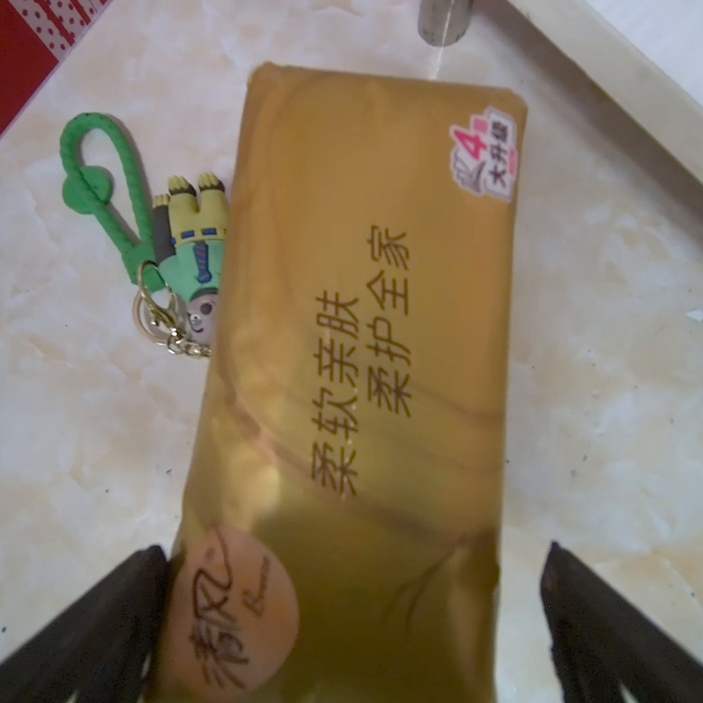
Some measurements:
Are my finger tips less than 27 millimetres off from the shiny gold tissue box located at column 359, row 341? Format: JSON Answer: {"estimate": false}
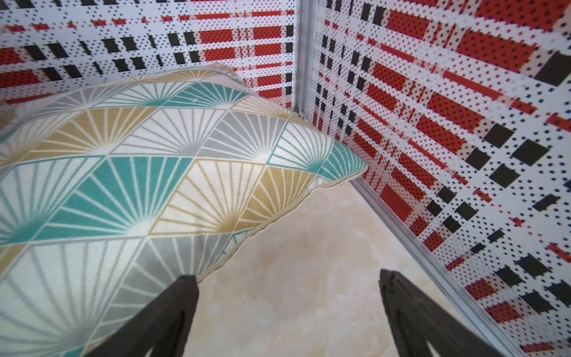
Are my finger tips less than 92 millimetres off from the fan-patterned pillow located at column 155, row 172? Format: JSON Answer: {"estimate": false}
